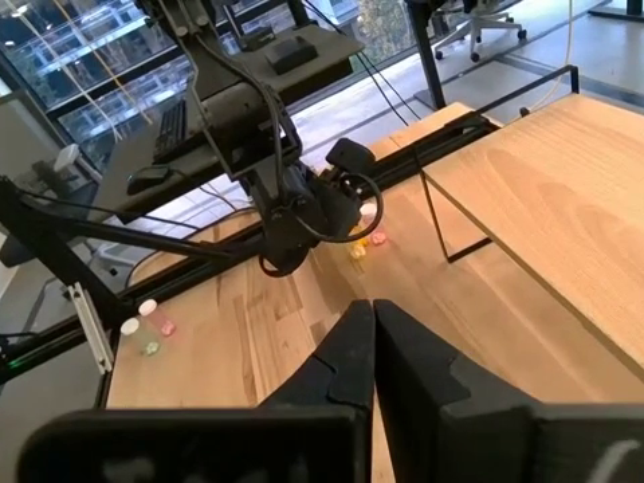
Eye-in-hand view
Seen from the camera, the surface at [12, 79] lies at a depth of three hundred twenty centimetres.
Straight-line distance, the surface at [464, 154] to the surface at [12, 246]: two hundred forty-three centimetres.
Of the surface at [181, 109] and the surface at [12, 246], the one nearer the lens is the surface at [181, 109].
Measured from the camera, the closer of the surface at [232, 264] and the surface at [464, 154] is the surface at [464, 154].
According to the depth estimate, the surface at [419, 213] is sixty-seven centimetres from the camera.
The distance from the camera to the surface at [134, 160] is one hundred twenty-two centimetres.
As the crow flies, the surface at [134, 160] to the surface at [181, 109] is twenty-four centimetres.
